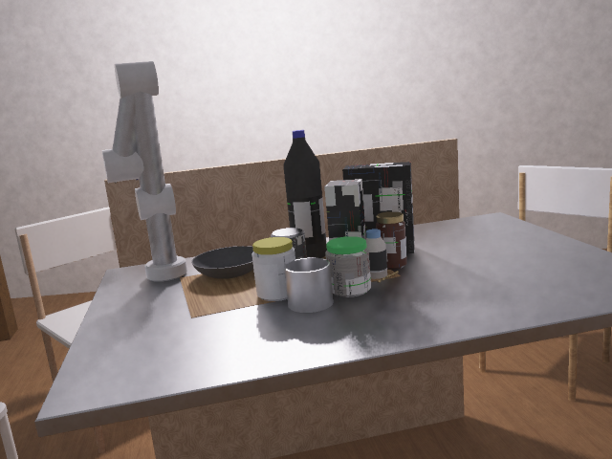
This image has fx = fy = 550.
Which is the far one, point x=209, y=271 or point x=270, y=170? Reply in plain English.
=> Comparing point x=270, y=170 and point x=209, y=271, the more distant object is point x=270, y=170.
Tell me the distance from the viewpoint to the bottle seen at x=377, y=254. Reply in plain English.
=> Measured from the camera, the bottle seen at x=377, y=254 is 1.17 m away.
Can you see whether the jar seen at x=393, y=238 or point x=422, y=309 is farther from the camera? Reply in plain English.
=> Seen from the camera, of the jar seen at x=393, y=238 and point x=422, y=309 the further one is the jar seen at x=393, y=238.
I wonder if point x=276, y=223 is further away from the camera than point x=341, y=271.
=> yes
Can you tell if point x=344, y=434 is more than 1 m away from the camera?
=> yes
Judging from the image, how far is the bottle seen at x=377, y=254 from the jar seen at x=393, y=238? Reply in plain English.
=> The distance of the bottle seen at x=377, y=254 from the jar seen at x=393, y=238 is about 0.06 m.
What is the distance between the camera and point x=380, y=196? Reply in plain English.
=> Seen from the camera, point x=380, y=196 lies at a depth of 1.31 m.
